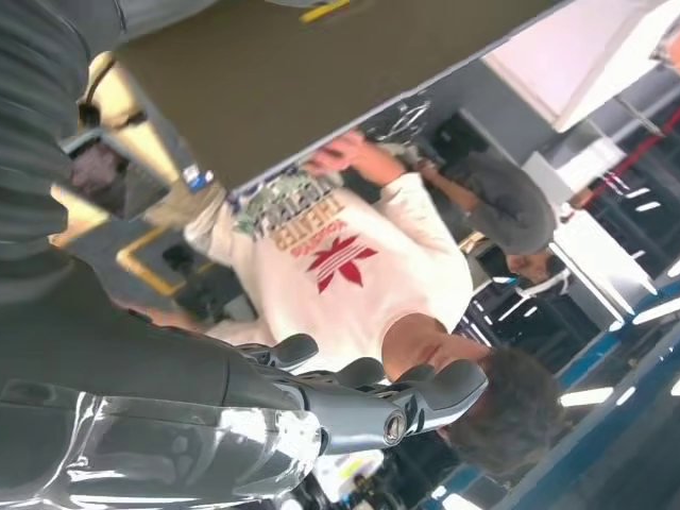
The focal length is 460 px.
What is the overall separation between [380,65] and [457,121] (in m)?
2.728

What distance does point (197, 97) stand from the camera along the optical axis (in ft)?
1.103

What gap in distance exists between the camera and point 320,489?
1.877 metres

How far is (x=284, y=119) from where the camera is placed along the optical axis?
29.8 cm

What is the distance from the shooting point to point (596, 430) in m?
2.847

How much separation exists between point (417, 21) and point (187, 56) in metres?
0.183

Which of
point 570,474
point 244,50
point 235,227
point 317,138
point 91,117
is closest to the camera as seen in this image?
point 317,138

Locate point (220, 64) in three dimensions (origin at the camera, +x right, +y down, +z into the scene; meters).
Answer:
(-0.090, -0.146, 0.358)

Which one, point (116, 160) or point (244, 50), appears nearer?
point (244, 50)

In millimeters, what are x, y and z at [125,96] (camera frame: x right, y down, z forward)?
(-212, -158, 472)

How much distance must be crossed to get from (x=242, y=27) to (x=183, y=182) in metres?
0.289

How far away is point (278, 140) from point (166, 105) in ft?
0.355

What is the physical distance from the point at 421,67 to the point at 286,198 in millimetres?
633

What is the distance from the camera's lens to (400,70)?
305 mm

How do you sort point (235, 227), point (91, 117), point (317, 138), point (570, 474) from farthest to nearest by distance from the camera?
point (570, 474) > point (235, 227) > point (91, 117) > point (317, 138)

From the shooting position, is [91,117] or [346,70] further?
[91,117]

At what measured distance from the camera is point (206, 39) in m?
0.388

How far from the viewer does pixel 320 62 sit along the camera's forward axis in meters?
0.330

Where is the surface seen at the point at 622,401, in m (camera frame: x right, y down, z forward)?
(1.858, 0.963, 2.845)

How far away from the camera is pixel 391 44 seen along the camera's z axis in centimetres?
32.8

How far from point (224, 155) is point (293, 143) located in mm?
44

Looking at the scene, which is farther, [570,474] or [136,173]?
[570,474]

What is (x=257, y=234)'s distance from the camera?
0.904m
